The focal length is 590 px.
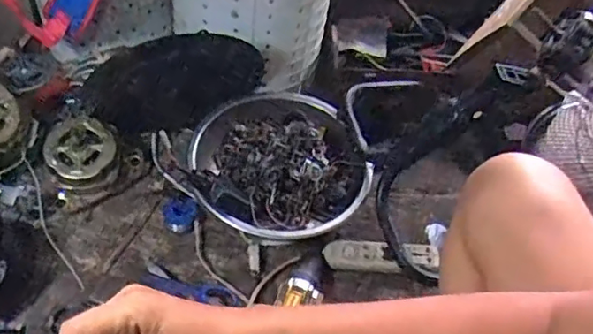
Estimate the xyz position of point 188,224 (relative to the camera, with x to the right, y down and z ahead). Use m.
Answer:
(-0.175, 0.094, 0.944)

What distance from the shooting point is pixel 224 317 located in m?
0.39

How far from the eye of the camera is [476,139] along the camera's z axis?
1.12 m

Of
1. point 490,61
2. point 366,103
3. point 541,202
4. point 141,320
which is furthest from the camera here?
point 366,103

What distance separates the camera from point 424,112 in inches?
44.00

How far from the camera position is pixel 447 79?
1076mm

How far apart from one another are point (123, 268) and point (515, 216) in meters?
0.59

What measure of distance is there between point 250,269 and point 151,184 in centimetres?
23.4

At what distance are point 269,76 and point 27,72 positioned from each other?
0.43 meters

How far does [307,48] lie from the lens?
102.1 centimetres

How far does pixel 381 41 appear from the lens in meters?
1.13

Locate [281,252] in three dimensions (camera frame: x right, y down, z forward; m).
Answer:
(-0.024, 0.135, 0.928)

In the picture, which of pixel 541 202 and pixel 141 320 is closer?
pixel 141 320

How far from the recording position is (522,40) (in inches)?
34.96

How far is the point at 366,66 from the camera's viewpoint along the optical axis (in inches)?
44.11

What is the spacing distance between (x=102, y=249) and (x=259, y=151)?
296mm

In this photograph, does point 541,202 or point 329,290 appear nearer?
point 541,202

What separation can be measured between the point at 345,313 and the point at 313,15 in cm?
66.0

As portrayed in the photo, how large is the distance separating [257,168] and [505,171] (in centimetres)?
44.2

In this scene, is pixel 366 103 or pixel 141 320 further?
pixel 366 103

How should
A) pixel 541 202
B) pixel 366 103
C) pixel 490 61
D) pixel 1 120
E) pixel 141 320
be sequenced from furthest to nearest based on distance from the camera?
1. pixel 366 103
2. pixel 490 61
3. pixel 1 120
4. pixel 541 202
5. pixel 141 320

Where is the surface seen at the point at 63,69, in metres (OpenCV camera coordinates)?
(-0.411, -0.172, 1.017)

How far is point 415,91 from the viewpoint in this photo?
3.596ft
